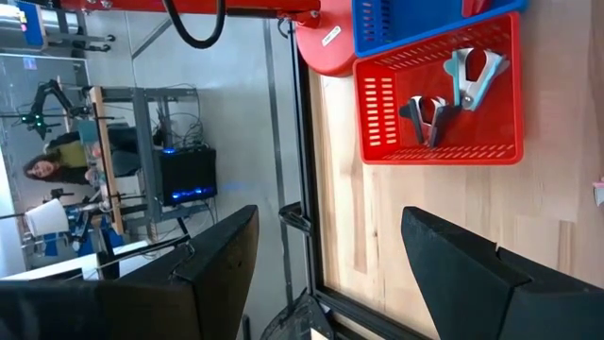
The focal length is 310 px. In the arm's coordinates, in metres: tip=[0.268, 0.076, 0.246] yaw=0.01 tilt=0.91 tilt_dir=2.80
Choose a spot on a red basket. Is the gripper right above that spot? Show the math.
Red basket: at (439, 150)
Where the gripper would land: (536, 181)
Offset right in the picture ≈ -0.077 m
Offset up in the picture ≈ 0.028 m
Picture right, in the arm's axes = (cos(yaw), sin(yaw)) = (cos(0.01), sin(0.01)) = (1.000, 0.010)
Picture up, in the arm's axes = (-sin(yaw), cos(yaw)) = (-0.010, 1.000)
Move = offset right × picture right + offset up × picture up = -0.077 × (1.000, 0.010) + 0.028 × (-0.010, 1.000) = (-0.077, 0.027) m
Target = tip + move = (0.268, 0.076) + (-0.077, 0.027) = (0.191, 0.103) m
Length of the move = √((-0.077)² + 0.027²) = 0.082 m
Lined up (within 0.02 m)? 0.082 ≥ 0.02, so no
